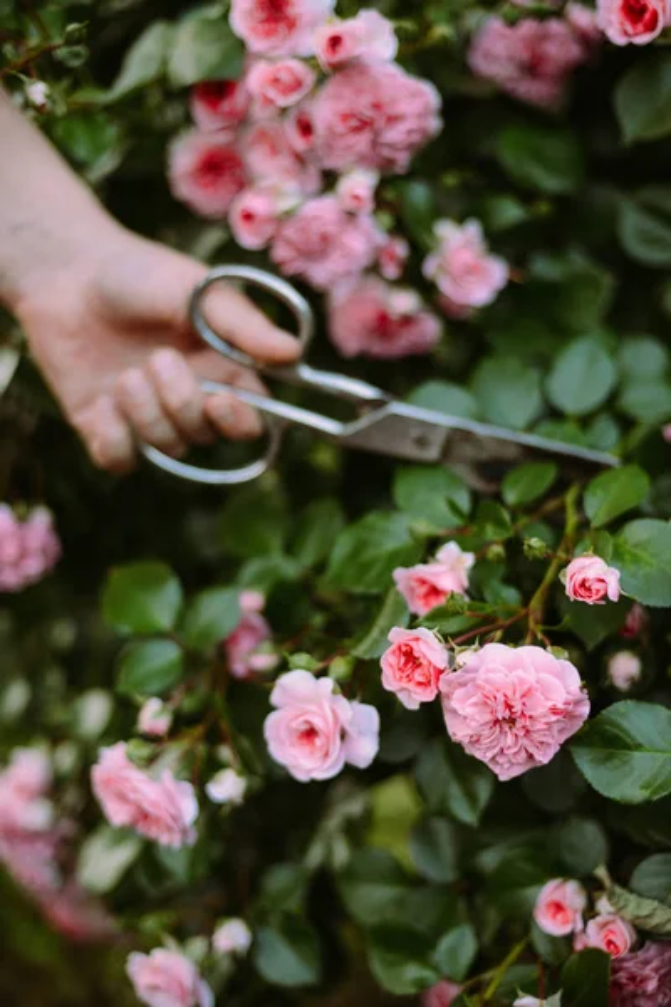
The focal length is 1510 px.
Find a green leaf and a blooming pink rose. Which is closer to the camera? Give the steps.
Green leaf: pixel (371, 553), depth ≈ 61.3 cm
Blooming pink rose: pixel (514, 707), depth ≈ 51.4 cm
Comparison: 51.4 < 61.3
Closer to the camera: blooming pink rose
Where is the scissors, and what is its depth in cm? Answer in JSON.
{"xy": [369, 406], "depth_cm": 65.0}
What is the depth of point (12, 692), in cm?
83.7
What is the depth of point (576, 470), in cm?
63.2
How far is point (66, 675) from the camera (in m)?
0.874
